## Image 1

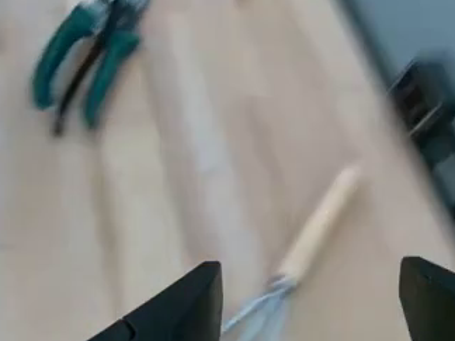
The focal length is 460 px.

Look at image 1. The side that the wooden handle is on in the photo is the right.
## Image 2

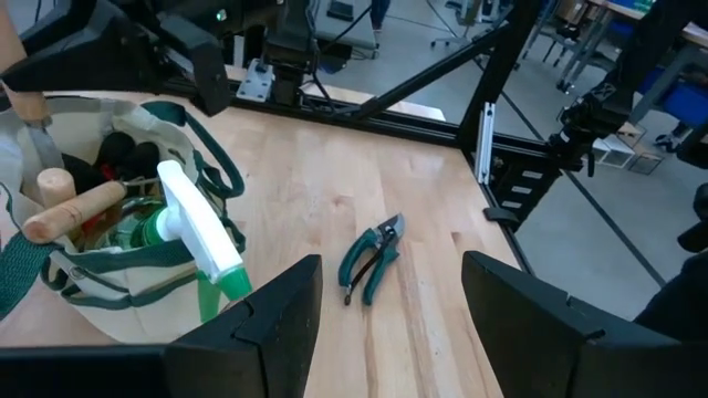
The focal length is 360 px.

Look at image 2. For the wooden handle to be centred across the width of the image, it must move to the right.
